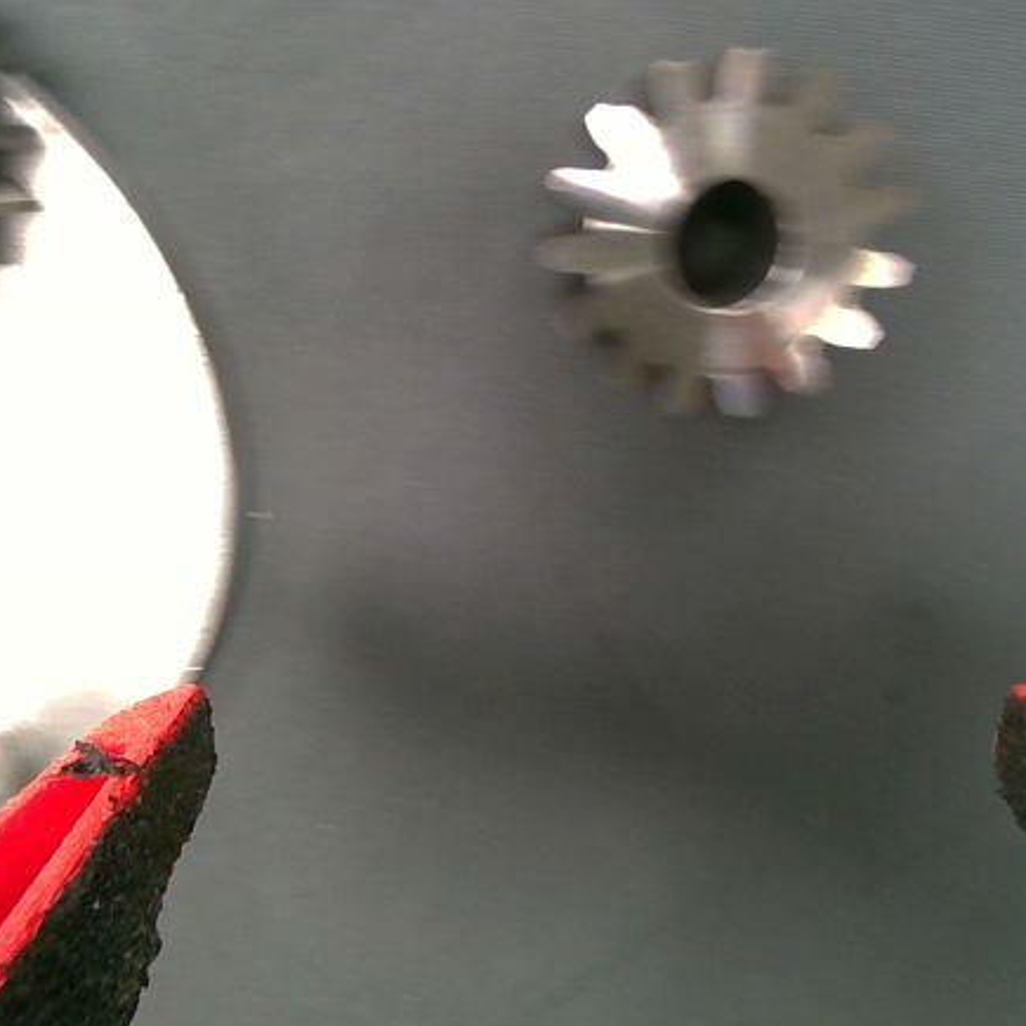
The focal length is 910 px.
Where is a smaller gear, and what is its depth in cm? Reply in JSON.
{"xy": [727, 234], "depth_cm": 10.8}
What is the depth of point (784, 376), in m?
0.107
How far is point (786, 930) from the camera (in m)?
0.168
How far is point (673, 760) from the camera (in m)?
0.155
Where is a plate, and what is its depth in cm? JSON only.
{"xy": [45, 534], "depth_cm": 13.2}
